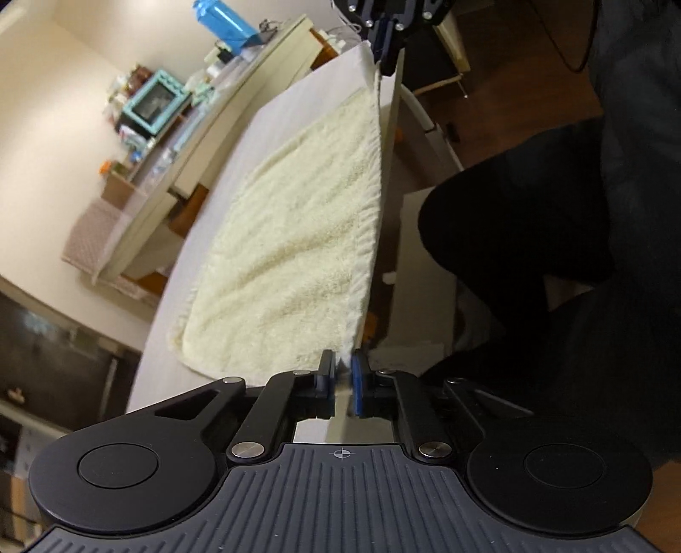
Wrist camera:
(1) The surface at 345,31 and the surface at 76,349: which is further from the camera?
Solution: The surface at 76,349
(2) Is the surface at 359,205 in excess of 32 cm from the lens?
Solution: Nope
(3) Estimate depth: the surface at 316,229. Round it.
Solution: 23 cm
